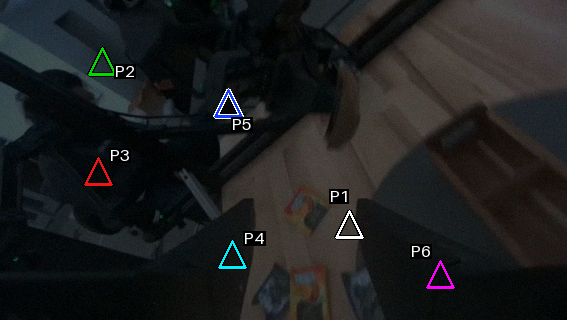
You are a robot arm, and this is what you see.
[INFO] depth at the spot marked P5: 25.2 centimeters.
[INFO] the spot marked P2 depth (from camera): 404.3 centimeters.
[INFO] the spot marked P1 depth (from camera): 41.8 centimeters.
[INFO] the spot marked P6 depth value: 6.1 centimeters.
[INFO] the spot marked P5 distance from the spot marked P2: 473.1 centimeters.
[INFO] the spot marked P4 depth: 7.2 centimeters.
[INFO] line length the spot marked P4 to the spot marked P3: 150.1 centimeters.
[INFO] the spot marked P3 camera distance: 132.1 centimeters.
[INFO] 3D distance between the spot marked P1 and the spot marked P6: 37.0 centimeters.
